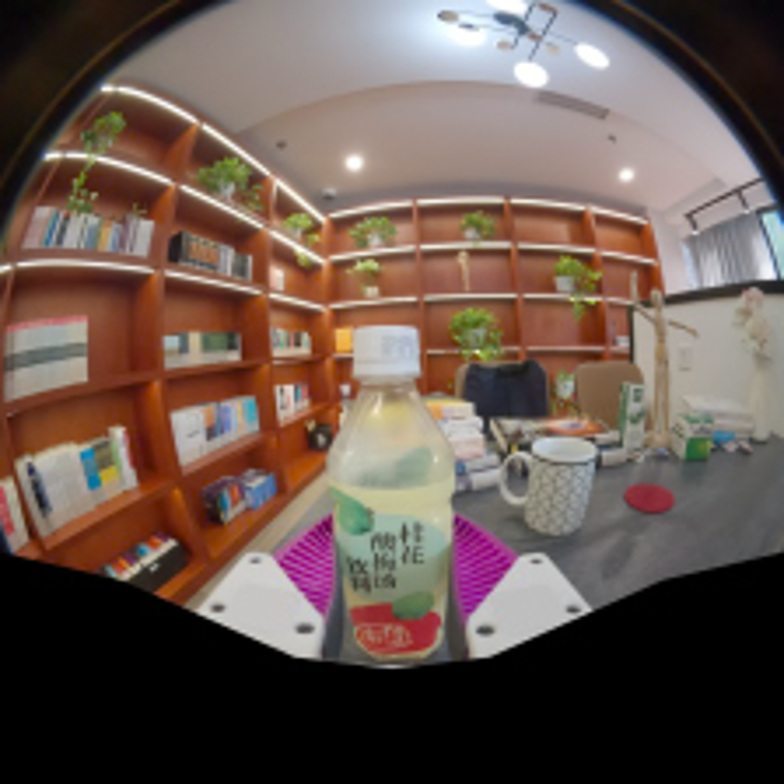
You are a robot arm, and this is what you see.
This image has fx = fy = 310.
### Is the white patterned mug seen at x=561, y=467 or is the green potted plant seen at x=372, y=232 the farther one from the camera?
the green potted plant

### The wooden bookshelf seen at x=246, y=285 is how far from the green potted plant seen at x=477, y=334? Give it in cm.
~166.1 cm

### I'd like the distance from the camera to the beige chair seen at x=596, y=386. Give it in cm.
~100.9 cm

